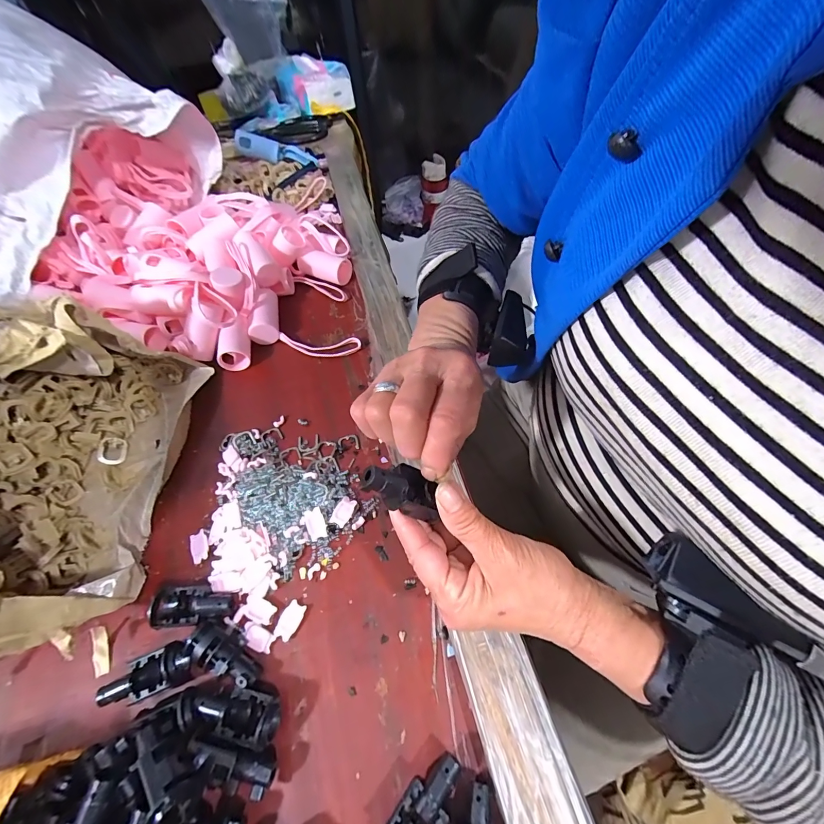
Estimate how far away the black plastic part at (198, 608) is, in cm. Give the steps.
Edges: (150, 607), (239, 600)
Real size across the view ~ 6.4 cm
Apparent size = sqrt((239 - 150)**2 + (607 - 600)**2) = 89 px
Focal length ~ 370 px
Distance from the camera = focal length * real size / apparent size = 370 * 6.4 / 89 = 26.6 cm
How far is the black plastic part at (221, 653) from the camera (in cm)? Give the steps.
Edges: (196, 627), (252, 683)
Real size across the view ~ 5.3 cm
Apparent size = sqrt((252 - 196)**2 + (683 - 627)**2) = 79 px
Distance from the camera = focal length * real size / apparent size = 370 * 5.3 / 79 = 24.8 cm
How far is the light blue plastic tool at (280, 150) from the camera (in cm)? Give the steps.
Edges: (233, 139), (318, 165)
Real size across the view ~ 13.6 cm
Apparent size = sqrt((318 - 233)**2 + (165 - 139)**2) = 89 px
Distance from the camera = focal length * real size / apparent size = 370 * 13.6 / 89 = 56.5 cm
